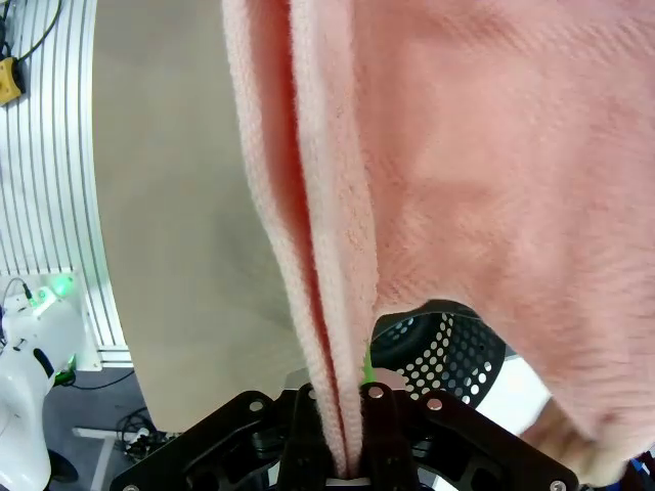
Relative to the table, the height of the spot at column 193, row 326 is 0 inches.
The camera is 21 inches above the table.
